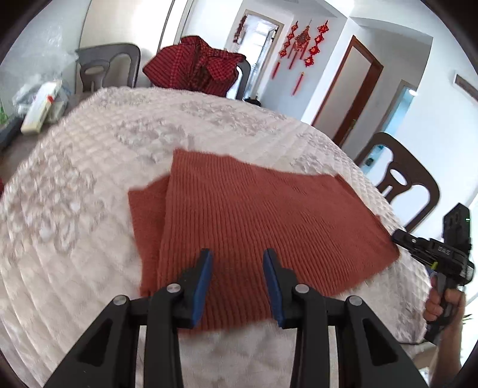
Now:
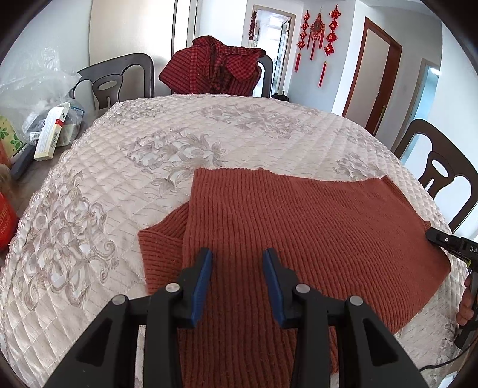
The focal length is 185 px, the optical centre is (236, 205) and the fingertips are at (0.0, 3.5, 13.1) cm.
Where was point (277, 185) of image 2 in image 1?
[239, 169]
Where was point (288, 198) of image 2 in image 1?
[248, 179]
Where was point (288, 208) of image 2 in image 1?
[247, 185]
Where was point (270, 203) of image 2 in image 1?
[233, 180]
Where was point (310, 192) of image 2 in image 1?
[267, 177]
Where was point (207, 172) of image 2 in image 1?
[184, 152]
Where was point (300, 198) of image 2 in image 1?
[258, 180]
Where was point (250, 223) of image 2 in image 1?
[218, 192]
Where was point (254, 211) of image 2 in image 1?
[221, 184]
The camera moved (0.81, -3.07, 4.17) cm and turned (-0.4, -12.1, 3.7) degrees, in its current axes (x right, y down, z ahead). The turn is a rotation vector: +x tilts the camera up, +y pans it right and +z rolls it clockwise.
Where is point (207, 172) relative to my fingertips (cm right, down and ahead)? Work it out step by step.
In image 1: (184, 152)
Lens distortion: too large to triangulate
Depth by eye ≈ 18.2 cm
Right of the camera = (x - centre x) * depth / focal length = (207 - 236) * 18.2 / 185 = -2.9 cm
Down from the camera = (y - centre y) * depth / focal length = (172 - 205) * 18.2 / 185 = -3.2 cm
From the fingertips = (right, down, depth) - fingertips = (-2.9, -3.2, 18.2) - (0.0, 3.5, 13.1) = (-2.9, -6.7, 5.1) cm
Would the fingertips close on that exact spot? no
